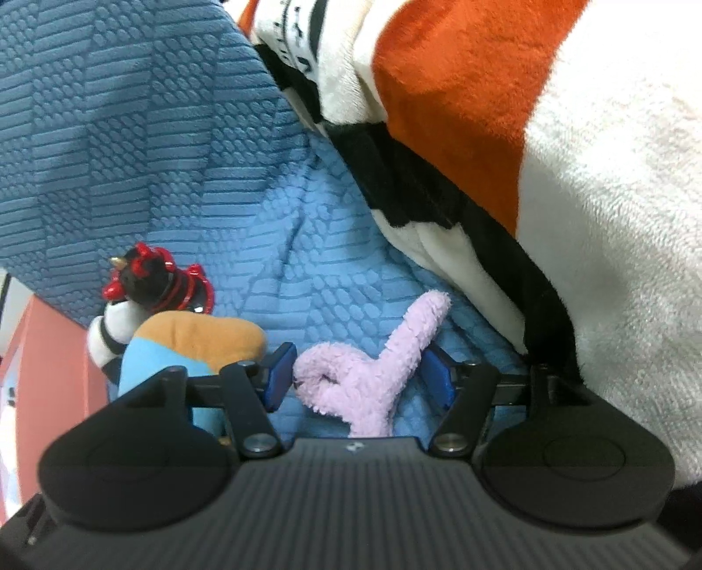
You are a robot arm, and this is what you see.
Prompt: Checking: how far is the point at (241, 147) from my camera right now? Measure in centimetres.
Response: 25.8 centimetres.

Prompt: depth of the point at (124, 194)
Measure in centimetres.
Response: 23.8 centimetres.

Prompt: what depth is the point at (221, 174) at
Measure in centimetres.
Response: 26.8 centimetres.

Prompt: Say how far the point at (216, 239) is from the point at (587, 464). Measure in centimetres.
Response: 30.1 centimetres.

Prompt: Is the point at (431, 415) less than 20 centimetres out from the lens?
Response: Yes.

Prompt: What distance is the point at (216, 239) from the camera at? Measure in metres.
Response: 0.279 metres.

